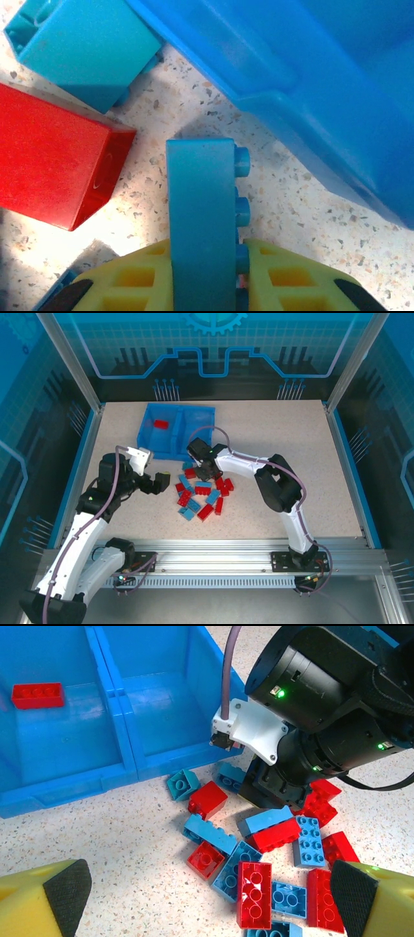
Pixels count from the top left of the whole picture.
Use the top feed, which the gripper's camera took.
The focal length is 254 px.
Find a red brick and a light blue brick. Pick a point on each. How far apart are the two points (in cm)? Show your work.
Red brick: pixel (55, 162), depth ≈ 6.9 cm
Light blue brick: pixel (202, 207), depth ≈ 7.1 cm
Offset in the image plane ≈ 4.2 cm
Depth offset = 7.1 - 6.9 = 0.2 cm
Distance = √(offset in the image plane² + depth offset²) = √(4.2² + 0.2²) = 4.2 cm
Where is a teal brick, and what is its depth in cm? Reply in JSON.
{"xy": [91, 45], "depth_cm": 7.2}
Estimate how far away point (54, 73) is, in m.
0.071
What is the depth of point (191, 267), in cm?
7.3
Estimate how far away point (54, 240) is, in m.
0.102
